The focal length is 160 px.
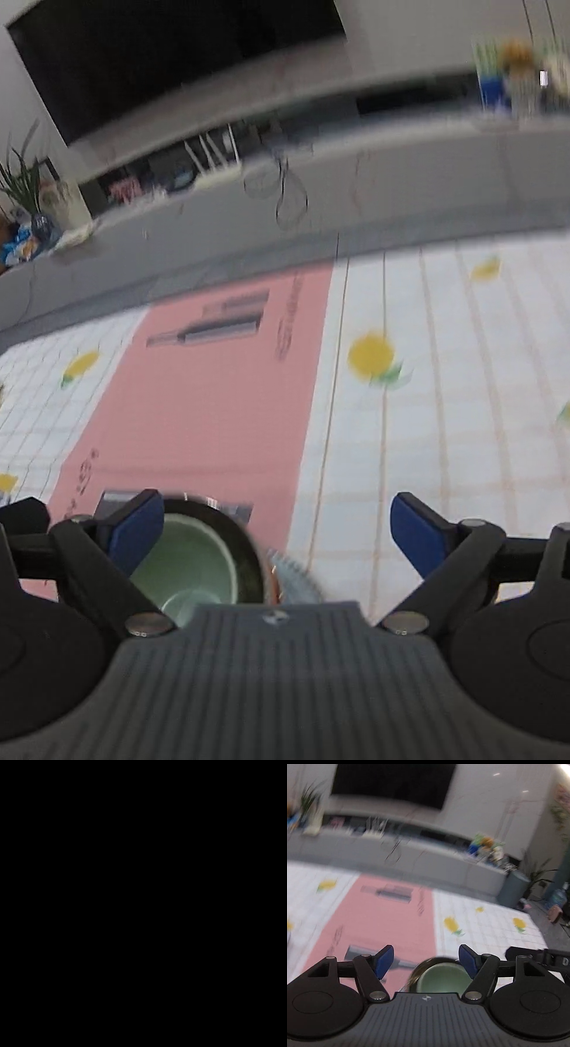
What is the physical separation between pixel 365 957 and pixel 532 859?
7.399ft

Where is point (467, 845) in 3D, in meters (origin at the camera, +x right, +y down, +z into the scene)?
(0.448, -0.689, 1.751)

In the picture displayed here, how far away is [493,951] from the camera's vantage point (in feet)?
1.492

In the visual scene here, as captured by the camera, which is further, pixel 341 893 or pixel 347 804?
pixel 347 804

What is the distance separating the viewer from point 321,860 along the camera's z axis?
1409 mm

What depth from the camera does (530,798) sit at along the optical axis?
4.300ft

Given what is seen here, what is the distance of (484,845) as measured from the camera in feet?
5.366

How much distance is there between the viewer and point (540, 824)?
149.5cm

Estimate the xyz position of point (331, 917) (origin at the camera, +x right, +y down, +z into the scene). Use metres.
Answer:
(-0.265, 0.030, 0.387)

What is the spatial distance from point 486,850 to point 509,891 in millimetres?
497

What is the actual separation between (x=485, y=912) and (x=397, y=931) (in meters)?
0.380

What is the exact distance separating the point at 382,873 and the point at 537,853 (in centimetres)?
193.8

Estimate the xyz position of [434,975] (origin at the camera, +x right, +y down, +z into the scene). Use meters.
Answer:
(0.009, 0.101, 0.219)

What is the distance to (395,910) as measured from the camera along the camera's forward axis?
49.0cm

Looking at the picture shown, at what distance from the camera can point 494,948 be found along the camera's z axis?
469 millimetres

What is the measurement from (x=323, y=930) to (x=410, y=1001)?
0.386m

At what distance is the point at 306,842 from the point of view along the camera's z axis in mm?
1285

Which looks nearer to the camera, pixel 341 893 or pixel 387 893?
pixel 341 893

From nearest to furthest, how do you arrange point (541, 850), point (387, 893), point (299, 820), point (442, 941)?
point (442, 941), point (387, 893), point (299, 820), point (541, 850)

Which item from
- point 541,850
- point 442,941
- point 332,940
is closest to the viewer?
point 332,940

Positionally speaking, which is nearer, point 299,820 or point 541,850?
point 299,820

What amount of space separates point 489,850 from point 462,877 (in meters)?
0.435

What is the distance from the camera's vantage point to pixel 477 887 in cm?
172.7
